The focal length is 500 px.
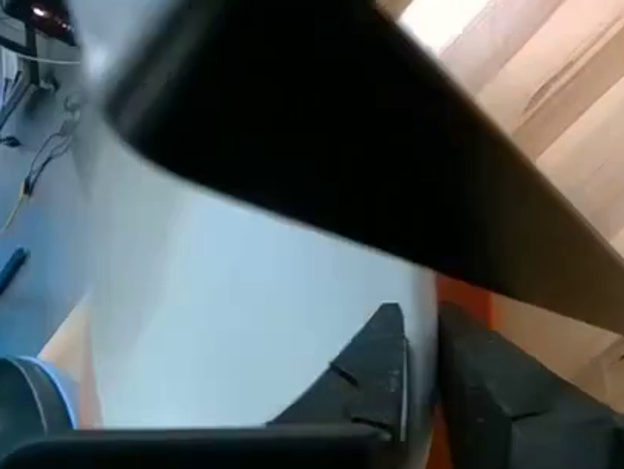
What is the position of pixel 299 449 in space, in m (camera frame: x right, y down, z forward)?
(-0.001, 0.015, 0.035)

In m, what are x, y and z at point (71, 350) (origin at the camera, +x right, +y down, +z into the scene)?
(-0.145, 0.071, 0.322)

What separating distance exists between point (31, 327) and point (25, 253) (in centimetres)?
47.3

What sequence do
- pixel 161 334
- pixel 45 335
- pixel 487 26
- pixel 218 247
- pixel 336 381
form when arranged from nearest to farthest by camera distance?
pixel 336 381 → pixel 218 247 → pixel 161 334 → pixel 487 26 → pixel 45 335

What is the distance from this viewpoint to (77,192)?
104.59 inches

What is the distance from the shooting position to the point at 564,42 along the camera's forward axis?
0.644ft

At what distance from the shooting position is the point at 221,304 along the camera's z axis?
175mm

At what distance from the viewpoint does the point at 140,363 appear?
0.200 metres

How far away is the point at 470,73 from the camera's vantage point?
8.84 inches

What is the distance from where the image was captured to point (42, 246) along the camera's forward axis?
2.803 m

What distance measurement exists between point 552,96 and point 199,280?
156 mm

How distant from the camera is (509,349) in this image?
7.7 centimetres

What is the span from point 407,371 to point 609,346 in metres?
0.125

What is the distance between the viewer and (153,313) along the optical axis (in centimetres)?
19.7

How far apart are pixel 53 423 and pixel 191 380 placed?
0.258 feet

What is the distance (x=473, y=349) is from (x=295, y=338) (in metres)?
0.083

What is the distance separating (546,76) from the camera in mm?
198

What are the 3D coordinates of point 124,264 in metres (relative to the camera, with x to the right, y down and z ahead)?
(-0.072, 0.012, 0.204)

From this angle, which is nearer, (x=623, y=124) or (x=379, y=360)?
(x=379, y=360)

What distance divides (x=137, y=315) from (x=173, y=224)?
4.2cm

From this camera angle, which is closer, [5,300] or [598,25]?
[598,25]

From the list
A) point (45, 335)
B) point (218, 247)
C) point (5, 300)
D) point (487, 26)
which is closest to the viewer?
point (218, 247)
